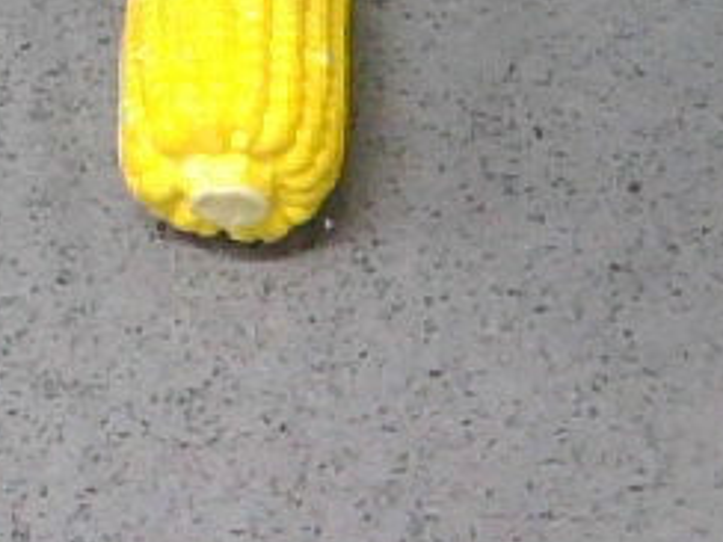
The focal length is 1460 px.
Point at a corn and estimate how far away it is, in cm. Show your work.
Position in the image: (235, 63)
Edge pixels: (128, 19), (348, 19)
Apparent size = 348 − 128 = 220 px
Real size ≈ 4.9 cm
Depth = focal length × real size / apparent size = 1460 × 4.9 / 220 = 32.5 cm
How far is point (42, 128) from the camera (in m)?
0.357
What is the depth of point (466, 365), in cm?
32.6
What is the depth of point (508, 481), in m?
0.313
